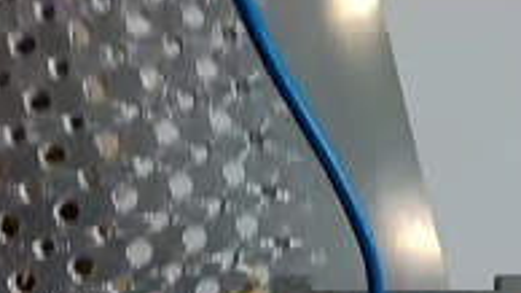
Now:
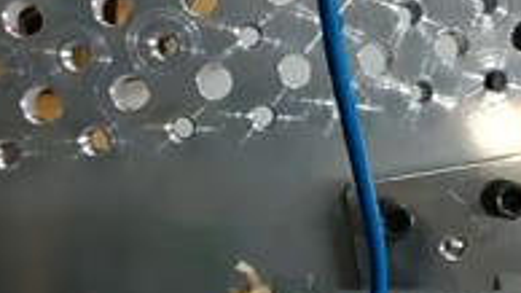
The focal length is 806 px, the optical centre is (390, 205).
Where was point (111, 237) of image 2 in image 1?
out of view
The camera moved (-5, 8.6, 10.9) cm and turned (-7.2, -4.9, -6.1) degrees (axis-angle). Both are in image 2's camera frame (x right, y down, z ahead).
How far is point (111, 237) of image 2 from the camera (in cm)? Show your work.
Same point in image 1: out of view, so can't triangulate
Depth by eye ~ 19.7 cm
